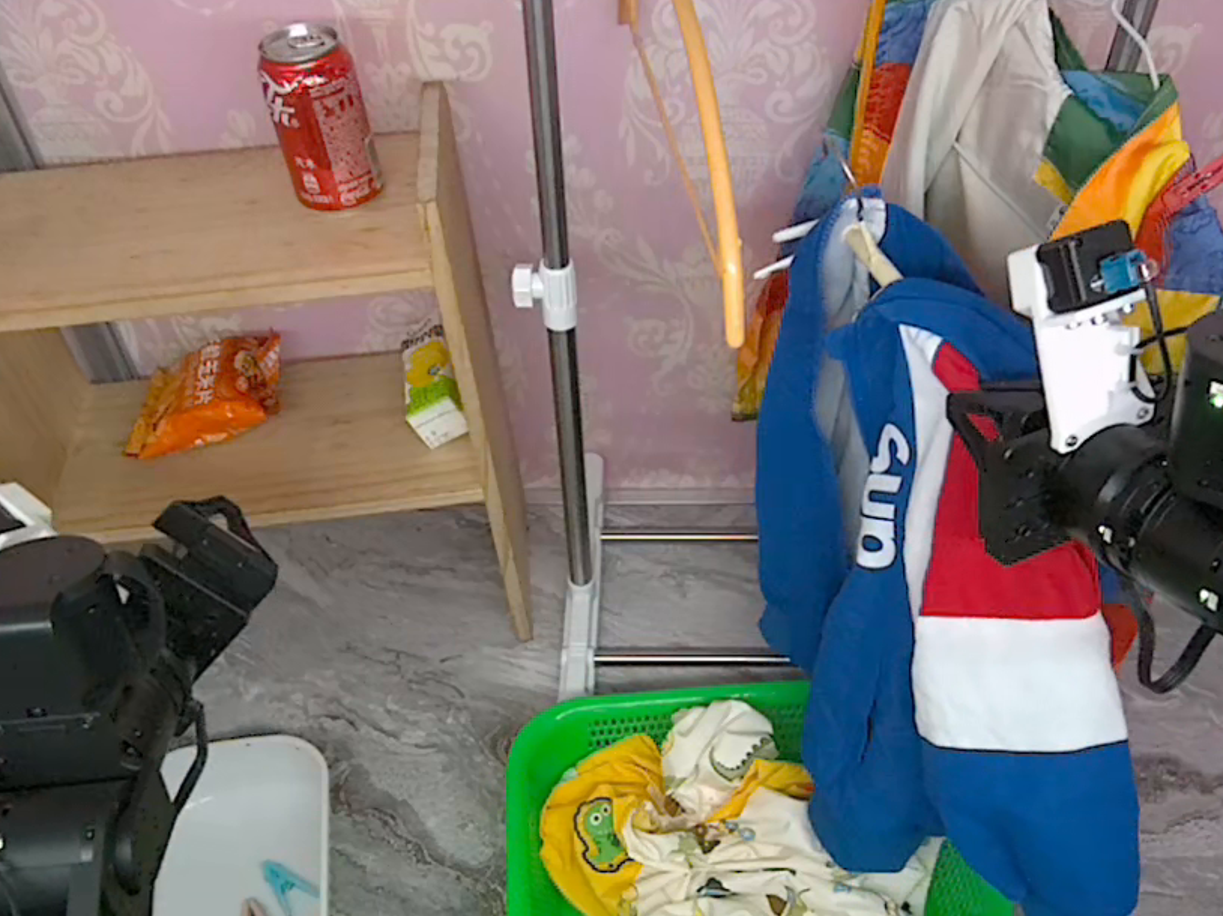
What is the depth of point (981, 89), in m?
0.764
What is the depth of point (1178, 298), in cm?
68.3
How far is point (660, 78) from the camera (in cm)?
90.9
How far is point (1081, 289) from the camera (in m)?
0.464
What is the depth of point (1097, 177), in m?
0.677
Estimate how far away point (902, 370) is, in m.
0.636
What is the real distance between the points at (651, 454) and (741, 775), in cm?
45.0
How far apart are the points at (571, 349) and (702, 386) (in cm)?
30.5
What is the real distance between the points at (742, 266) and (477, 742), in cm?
57.0
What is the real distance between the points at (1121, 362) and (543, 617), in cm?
73.2
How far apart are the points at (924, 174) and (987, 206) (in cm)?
5.2
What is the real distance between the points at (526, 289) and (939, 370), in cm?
34.3
